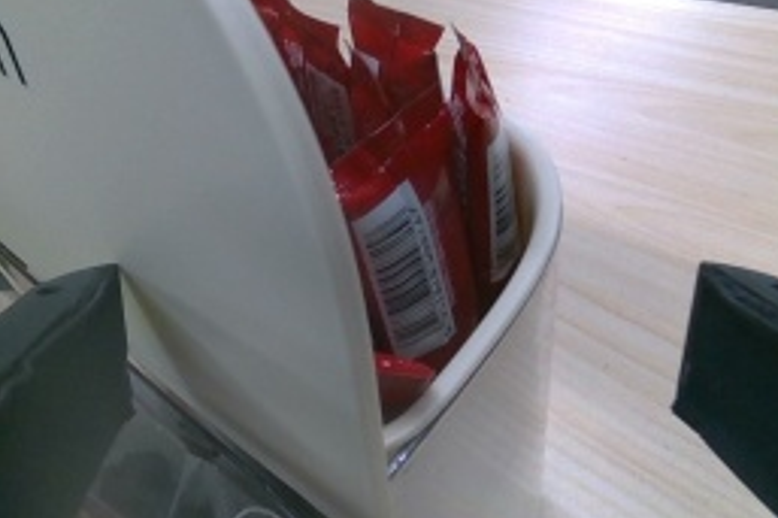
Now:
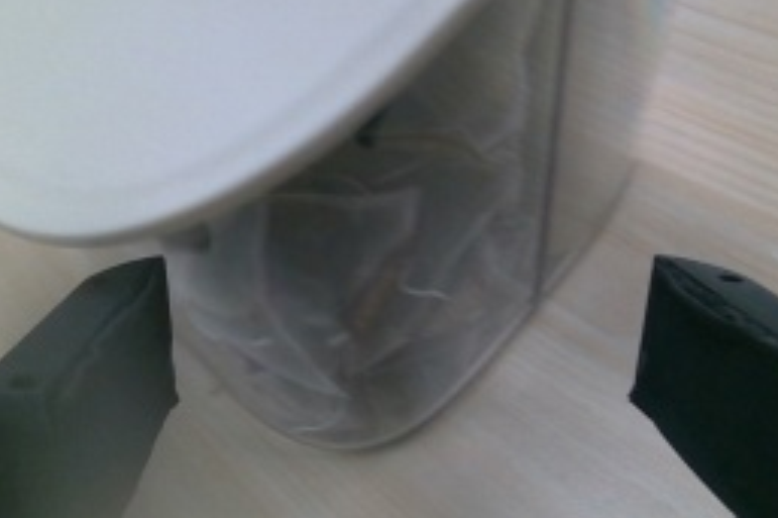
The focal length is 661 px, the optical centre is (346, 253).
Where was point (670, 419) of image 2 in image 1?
on the gripper
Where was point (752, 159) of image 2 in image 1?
[654, 504]
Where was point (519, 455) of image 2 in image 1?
out of view
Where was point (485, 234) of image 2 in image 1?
out of view
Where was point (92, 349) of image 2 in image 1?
on the gripper
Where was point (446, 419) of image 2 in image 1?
out of view
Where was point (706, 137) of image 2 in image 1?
[611, 473]
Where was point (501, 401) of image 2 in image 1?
out of view
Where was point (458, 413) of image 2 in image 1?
out of view
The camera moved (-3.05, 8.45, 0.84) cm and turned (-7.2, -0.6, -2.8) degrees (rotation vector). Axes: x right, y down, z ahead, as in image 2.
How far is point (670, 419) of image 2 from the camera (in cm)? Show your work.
In image 1: it moves with the camera, so can't triangulate
Depth ≈ 9.1 cm
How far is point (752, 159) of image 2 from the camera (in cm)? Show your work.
In image 1: (654, 504)
Lens distortion: small
Without the rotation = (654, 504) rotated by (7.2, 0.6, 2.8) degrees = (640, 428)
Disparity in y = 428 - 159 = 269 px
Pixels from centre = 428 - 253 = 175 px
Depth = (focal length * move down - pixels from centre * move ahead) / disparity = (661 * 8.45 - 175 * 0.84) / 269 = (5585.45 - 147) / 269 = 5438.45 / 269 = 20.2 cm
